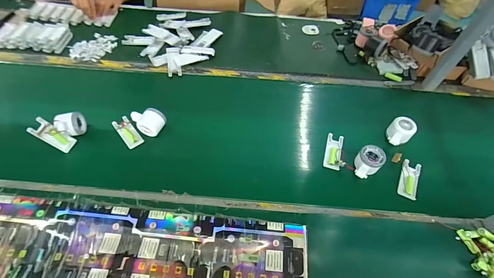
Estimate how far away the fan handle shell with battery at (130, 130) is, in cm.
71.7
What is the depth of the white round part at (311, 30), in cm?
99.6
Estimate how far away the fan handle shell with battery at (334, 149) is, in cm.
70.1
